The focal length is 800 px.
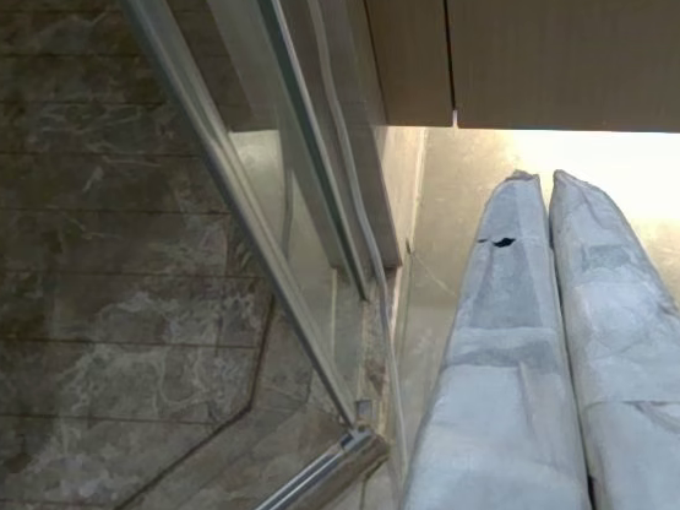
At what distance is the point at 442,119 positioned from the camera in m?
0.68

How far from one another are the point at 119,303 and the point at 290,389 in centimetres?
20.5

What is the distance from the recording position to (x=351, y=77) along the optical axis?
22.66 inches

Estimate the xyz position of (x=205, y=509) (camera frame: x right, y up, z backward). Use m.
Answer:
(-0.112, -0.219, -0.725)

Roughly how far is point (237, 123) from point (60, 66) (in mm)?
729

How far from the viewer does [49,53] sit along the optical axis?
3.556 feet

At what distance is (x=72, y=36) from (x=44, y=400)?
50.9 cm

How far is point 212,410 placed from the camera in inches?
30.64

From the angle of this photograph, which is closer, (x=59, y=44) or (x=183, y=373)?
(x=183, y=373)

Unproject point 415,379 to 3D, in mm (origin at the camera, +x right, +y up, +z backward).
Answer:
(77, -123, -793)

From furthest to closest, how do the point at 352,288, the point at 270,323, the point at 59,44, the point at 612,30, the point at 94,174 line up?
1. the point at 59,44
2. the point at 94,174
3. the point at 270,323
4. the point at 352,288
5. the point at 612,30

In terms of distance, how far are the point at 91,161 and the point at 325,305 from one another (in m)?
0.48

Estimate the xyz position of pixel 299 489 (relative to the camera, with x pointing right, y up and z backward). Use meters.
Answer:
(-0.031, -0.200, -0.703)

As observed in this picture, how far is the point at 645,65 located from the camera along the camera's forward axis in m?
0.59

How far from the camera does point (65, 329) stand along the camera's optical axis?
85.1cm

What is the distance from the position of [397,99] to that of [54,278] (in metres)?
0.43

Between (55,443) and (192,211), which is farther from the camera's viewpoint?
(192,211)

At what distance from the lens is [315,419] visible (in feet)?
2.43

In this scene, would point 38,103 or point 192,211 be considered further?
point 38,103

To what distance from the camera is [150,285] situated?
2.851ft

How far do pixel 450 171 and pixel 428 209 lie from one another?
59 mm

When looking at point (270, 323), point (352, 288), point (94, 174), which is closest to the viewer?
point (352, 288)

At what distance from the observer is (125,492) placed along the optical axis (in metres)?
0.75
